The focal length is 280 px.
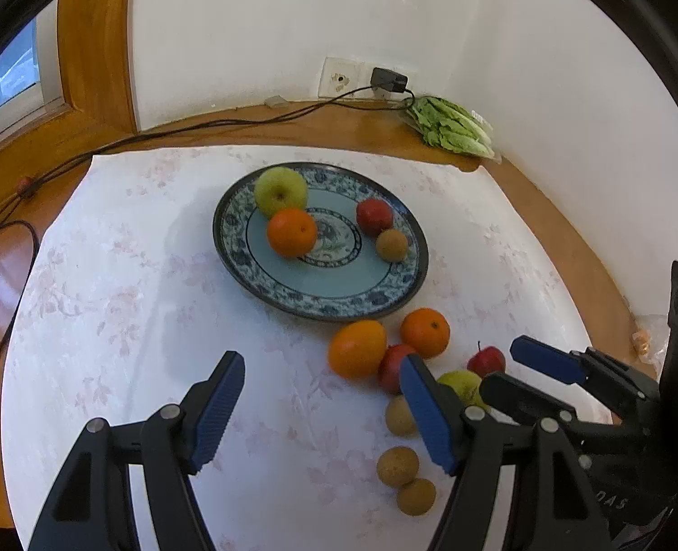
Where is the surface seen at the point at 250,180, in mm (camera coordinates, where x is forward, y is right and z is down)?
(229, -78, -85)

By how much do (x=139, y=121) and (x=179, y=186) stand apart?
20.2 cm

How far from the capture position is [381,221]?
225 mm

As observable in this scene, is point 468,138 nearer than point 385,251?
No

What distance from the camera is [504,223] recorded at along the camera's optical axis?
33.5 cm

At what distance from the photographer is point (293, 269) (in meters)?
0.200

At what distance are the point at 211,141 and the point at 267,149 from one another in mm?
79

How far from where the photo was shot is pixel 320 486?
4.82 inches

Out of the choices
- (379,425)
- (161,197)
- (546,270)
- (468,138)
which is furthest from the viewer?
(468,138)

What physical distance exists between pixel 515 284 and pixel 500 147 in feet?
1.704

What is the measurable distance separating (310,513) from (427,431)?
0.096 m

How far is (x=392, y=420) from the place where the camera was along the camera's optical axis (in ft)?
0.475

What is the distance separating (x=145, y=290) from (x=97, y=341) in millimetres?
53

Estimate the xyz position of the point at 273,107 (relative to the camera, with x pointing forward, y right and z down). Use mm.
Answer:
(401, -106, -286)

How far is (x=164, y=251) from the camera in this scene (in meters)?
0.184

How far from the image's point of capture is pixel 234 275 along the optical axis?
166 millimetres

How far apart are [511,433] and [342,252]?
7.08 inches

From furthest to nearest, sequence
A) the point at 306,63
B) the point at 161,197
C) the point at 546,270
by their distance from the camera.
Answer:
the point at 306,63 > the point at 546,270 > the point at 161,197

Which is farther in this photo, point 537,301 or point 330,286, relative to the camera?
point 537,301

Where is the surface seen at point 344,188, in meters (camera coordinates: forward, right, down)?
(0.269, 0.006, -0.087)

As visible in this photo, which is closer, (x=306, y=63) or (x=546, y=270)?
(x=546, y=270)

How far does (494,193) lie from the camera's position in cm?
38.0

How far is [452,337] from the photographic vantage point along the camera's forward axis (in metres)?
0.206
